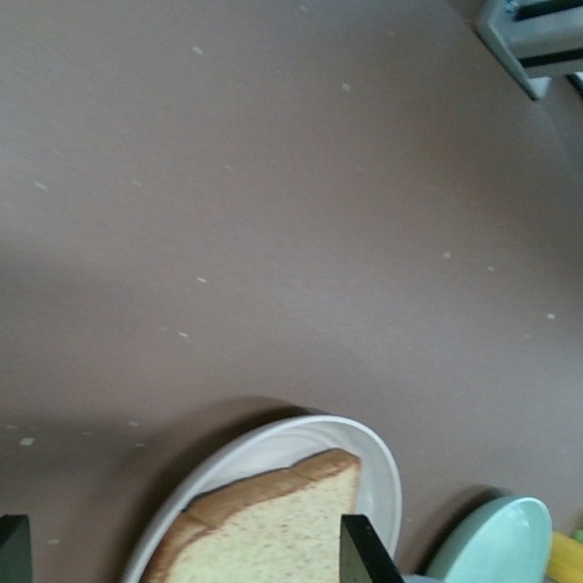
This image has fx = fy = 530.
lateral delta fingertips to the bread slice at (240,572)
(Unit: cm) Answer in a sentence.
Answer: In the left-right direction, the bread slice at (240,572) is displaced from the claw by 2 cm right.
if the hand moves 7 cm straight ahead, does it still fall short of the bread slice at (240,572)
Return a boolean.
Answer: True
